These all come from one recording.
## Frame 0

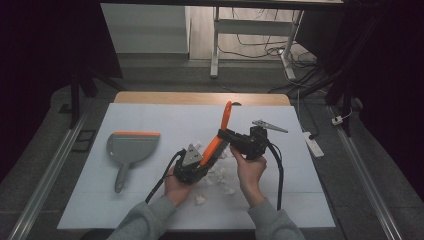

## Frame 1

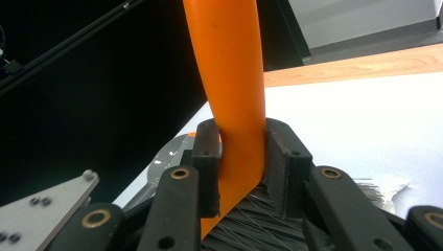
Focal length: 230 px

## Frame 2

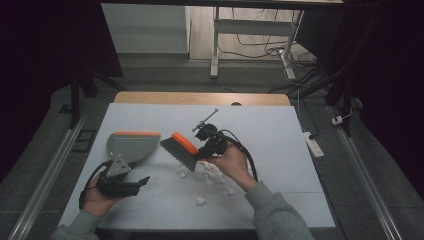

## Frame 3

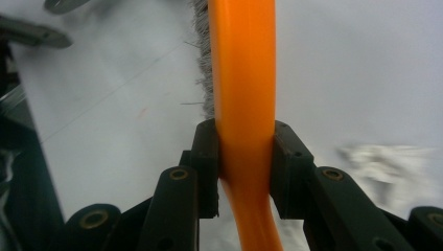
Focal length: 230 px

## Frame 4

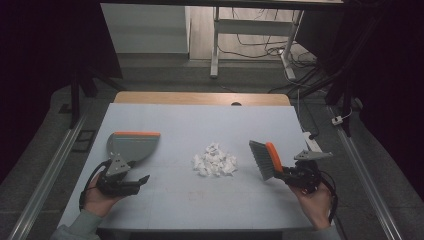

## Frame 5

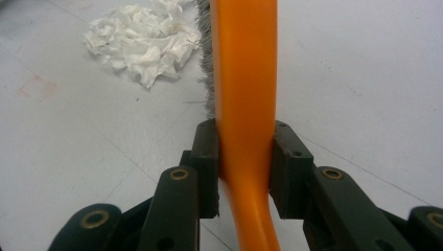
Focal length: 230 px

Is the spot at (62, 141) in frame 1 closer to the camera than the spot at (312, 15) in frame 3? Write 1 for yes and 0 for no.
0
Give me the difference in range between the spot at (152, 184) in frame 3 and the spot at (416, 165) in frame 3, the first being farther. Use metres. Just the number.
0.046
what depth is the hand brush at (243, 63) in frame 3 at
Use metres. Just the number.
0.080
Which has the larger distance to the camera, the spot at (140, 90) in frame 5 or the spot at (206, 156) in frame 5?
spot at (140, 90) in frame 5
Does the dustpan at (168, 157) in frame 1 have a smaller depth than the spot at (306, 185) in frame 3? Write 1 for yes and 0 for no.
0
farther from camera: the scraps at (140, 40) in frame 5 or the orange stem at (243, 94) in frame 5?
scraps
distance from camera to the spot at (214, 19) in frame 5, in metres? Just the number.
0.083
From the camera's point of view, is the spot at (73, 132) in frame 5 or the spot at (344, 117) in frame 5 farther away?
spot at (73, 132) in frame 5
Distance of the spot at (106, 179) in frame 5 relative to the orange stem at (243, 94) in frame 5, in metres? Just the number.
0.150
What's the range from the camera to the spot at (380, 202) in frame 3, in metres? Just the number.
0.157
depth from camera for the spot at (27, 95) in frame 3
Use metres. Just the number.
0.258
